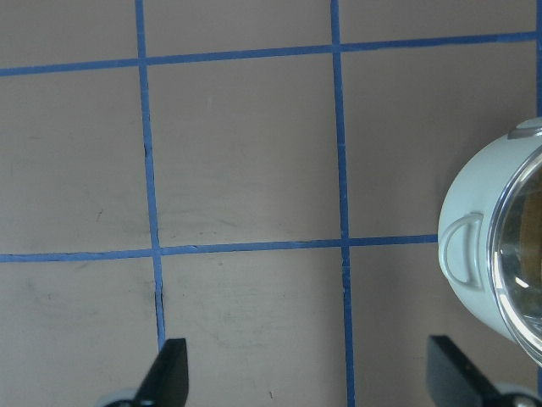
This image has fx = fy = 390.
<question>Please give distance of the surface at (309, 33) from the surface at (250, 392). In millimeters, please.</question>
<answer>455 millimeters</answer>
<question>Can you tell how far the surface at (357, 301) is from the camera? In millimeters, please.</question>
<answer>491 millimeters</answer>
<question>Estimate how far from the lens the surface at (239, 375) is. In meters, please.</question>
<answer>0.50 meters</answer>
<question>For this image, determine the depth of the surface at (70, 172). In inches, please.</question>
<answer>20 inches</answer>
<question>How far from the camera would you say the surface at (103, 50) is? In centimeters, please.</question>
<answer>48 centimeters</answer>
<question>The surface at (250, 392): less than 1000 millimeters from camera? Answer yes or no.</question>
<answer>yes</answer>
